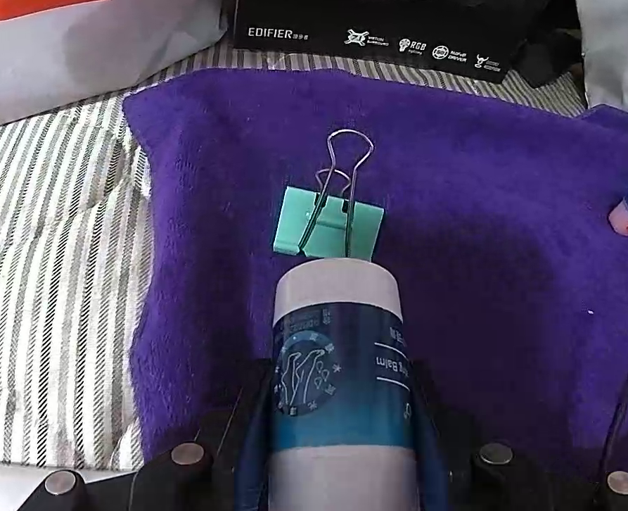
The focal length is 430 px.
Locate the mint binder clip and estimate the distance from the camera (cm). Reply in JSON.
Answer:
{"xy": [330, 223], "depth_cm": 17.4}

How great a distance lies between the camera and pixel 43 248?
0.167 meters

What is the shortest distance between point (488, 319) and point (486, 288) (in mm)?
16

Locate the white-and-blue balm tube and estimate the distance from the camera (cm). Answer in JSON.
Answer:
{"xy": [341, 405], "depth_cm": 9.0}

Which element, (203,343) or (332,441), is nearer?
(332,441)

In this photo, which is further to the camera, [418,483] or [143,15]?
[143,15]

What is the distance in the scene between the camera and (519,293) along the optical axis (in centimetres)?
19.1

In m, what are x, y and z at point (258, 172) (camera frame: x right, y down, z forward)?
(-0.025, -0.038, 0.192)

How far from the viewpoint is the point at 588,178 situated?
0.244 m

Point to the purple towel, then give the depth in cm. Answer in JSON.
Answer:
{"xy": [486, 194], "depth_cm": 22.2}

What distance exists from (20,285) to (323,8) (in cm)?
23.0

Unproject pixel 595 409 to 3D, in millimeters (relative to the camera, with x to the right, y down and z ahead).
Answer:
(132, 73, 164)

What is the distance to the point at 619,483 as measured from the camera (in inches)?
2.27

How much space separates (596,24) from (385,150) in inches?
9.43

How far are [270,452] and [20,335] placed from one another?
0.122m

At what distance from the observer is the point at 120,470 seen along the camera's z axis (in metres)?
0.128

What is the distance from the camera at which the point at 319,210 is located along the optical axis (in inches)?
6.78

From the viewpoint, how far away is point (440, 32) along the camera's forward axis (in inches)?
10.26

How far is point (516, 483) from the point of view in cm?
6.4

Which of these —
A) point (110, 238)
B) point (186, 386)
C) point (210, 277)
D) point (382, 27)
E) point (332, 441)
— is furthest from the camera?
point (382, 27)
